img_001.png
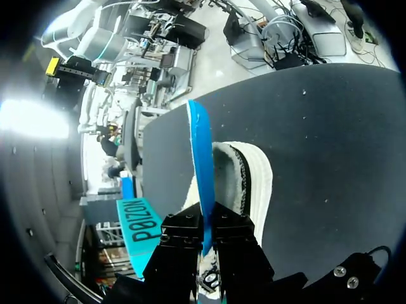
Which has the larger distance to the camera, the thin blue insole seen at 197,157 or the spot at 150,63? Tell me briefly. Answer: the spot at 150,63
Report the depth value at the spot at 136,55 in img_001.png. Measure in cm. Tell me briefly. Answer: About 133 cm from the camera.
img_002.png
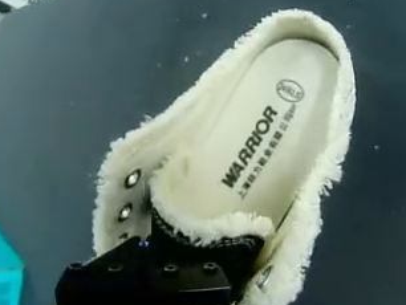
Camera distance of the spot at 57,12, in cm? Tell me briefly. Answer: 33 cm, roughly.
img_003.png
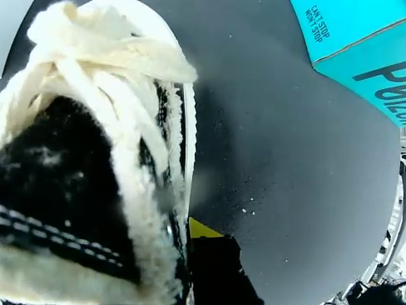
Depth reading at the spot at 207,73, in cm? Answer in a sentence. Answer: The camera is 13 cm from the spot at 207,73.
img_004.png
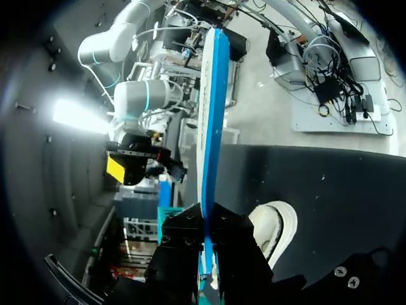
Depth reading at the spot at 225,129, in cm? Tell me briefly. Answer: Close to 153 cm.
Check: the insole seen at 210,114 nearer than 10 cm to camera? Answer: Yes.
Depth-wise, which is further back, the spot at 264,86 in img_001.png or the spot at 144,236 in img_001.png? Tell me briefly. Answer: Farther: the spot at 144,236 in img_001.png
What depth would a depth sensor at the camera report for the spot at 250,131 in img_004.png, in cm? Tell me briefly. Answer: 136 cm from the camera.
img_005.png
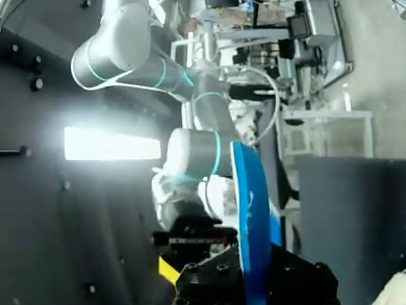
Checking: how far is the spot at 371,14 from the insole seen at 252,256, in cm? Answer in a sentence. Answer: It comes to 165 cm.
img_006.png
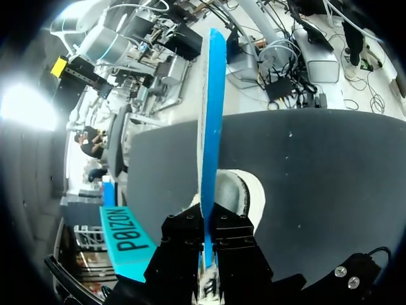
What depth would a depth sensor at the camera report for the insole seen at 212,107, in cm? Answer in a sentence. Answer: The insole seen at 212,107 sits about 6 cm away.
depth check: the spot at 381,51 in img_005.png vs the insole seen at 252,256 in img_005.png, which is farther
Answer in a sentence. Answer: I think the spot at 381,51 in img_005.png.
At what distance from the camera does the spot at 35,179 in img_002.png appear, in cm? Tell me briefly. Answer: About 28 cm.
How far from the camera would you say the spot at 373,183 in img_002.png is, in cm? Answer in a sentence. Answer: It's roughly 15 cm from the lens.
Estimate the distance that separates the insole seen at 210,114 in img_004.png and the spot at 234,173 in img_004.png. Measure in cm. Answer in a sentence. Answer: I get 29 cm.
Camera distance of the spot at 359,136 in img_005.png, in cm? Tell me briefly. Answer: Roughly 131 cm.
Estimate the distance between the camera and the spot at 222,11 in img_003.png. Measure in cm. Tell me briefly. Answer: 13 cm from the camera.
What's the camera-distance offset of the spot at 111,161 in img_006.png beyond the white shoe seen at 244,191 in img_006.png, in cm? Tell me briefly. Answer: Estimated 109 cm.
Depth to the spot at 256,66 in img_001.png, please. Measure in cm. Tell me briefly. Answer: Roughly 76 cm.
